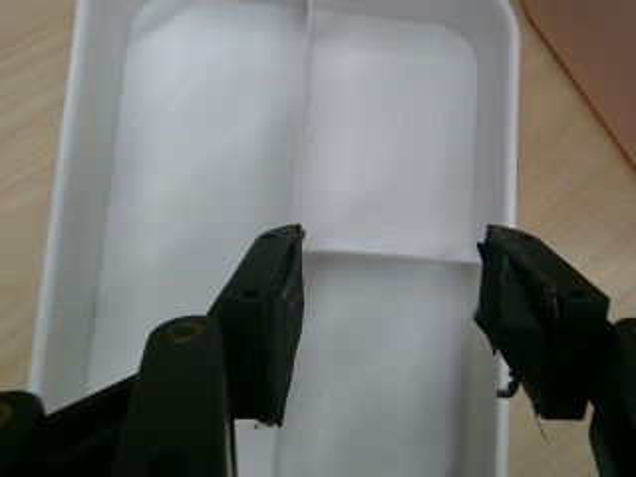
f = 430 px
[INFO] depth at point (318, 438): 16.9cm
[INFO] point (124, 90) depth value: 18.1cm
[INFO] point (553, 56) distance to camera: 18.2cm
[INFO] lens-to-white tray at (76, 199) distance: 16.1cm
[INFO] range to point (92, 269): 17.3cm
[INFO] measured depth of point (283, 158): 17.9cm
